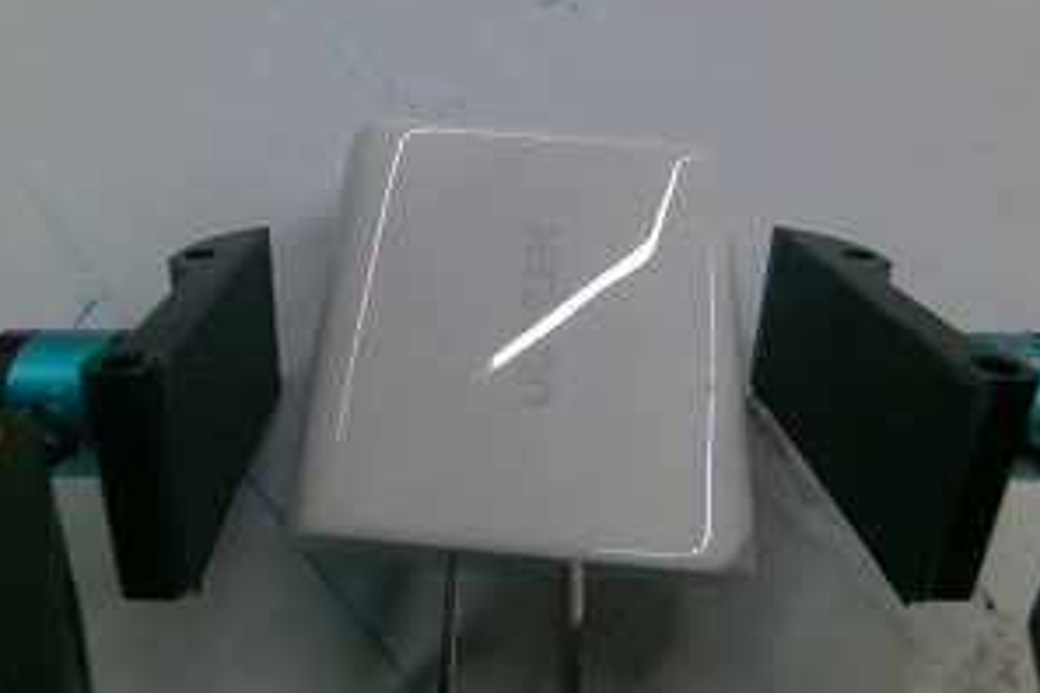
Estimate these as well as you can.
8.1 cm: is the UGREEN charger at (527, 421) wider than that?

nope

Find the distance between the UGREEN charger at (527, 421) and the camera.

0.076 m

